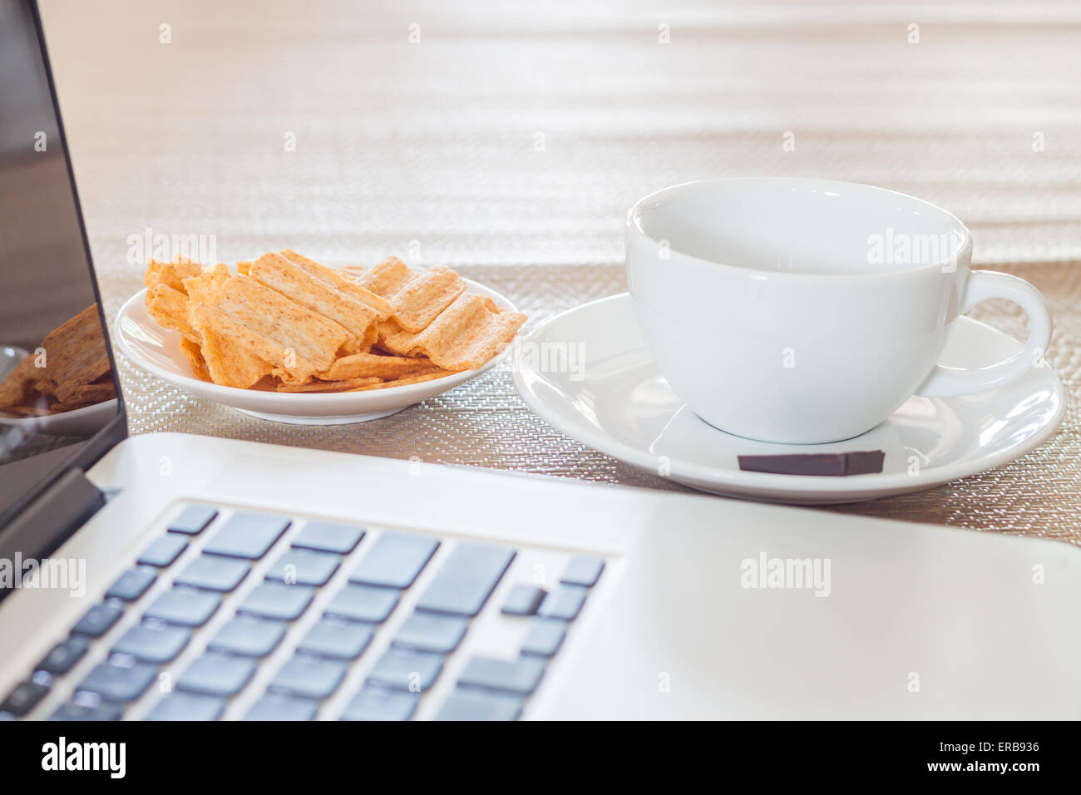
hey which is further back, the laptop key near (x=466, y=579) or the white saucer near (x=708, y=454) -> white saucer
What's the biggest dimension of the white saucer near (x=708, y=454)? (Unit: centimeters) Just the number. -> 14.6
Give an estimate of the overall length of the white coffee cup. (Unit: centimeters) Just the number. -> 11.2
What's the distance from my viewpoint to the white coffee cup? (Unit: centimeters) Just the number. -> 38.4
